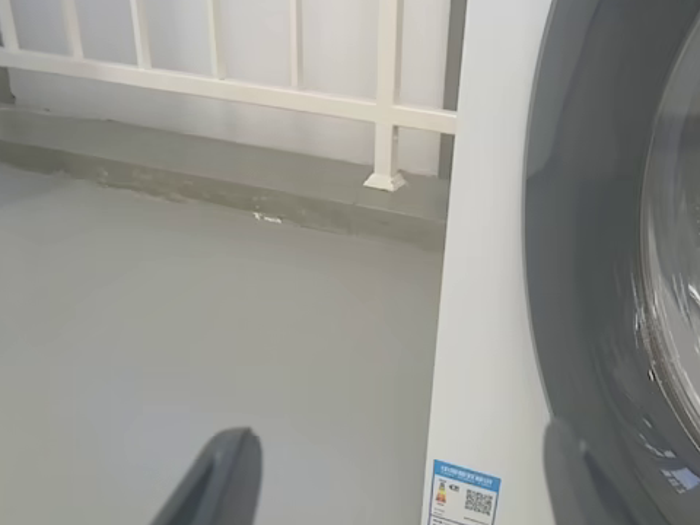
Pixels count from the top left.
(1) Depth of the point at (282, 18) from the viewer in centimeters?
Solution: 138.1 centimetres
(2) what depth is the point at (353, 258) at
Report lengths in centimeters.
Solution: 136.5 centimetres
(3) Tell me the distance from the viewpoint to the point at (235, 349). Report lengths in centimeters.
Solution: 107.2 centimetres
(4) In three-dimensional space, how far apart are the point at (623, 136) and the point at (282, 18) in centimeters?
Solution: 103.8 centimetres
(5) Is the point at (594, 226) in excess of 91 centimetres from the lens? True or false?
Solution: false
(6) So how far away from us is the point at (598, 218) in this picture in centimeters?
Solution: 47.6 centimetres
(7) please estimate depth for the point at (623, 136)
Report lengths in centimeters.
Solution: 45.6 centimetres
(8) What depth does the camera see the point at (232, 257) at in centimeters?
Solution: 135.5 centimetres
